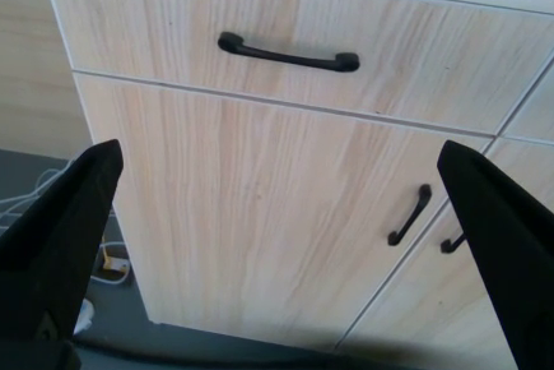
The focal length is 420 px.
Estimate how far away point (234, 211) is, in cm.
58.7
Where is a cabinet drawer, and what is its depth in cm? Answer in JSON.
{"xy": [452, 55], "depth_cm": 37.0}
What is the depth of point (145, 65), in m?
0.419
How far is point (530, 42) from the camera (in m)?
0.351
